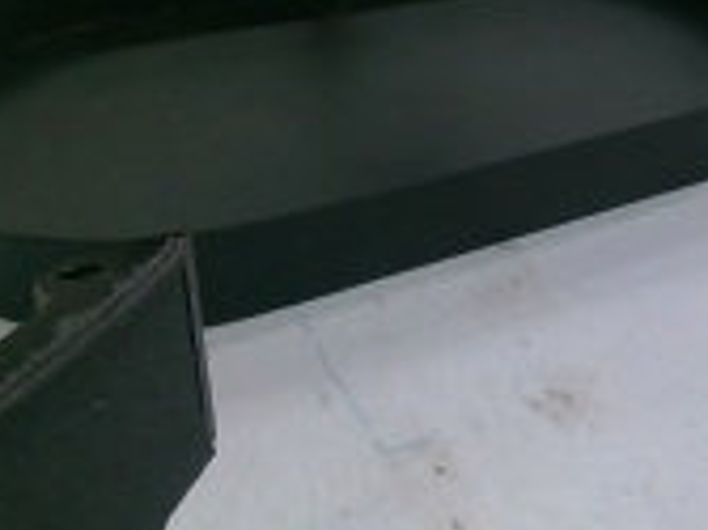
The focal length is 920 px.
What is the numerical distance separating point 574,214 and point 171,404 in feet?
0.64

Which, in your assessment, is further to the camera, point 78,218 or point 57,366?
point 78,218

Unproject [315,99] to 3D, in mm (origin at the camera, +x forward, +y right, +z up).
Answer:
(308, -11, 54)

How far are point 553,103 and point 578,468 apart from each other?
146 mm

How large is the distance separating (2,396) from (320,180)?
0.700ft

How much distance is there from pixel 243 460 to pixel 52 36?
0.607ft

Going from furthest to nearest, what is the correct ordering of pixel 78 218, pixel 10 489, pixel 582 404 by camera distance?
pixel 78 218 > pixel 582 404 > pixel 10 489

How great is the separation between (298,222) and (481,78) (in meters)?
0.12

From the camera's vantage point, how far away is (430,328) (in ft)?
0.77

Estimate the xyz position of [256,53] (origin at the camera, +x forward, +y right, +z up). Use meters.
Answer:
(0.329, -0.032, 0.074)

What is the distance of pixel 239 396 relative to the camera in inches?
8.72

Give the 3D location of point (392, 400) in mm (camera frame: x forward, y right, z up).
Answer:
(219, 10, -32)

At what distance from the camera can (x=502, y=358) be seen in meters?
0.23

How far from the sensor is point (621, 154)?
0.838 ft

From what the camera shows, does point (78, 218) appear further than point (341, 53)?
No

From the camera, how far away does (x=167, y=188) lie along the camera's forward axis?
0.903 ft

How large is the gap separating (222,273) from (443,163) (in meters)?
0.09

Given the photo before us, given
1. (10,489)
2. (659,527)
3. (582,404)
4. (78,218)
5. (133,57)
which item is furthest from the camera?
(133,57)

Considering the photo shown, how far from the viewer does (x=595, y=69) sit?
324 mm

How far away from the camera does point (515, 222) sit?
10.07 inches

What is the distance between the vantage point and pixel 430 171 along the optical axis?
0.919 ft

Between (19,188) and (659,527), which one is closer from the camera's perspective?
(659,527)

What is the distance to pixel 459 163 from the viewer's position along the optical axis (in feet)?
0.93
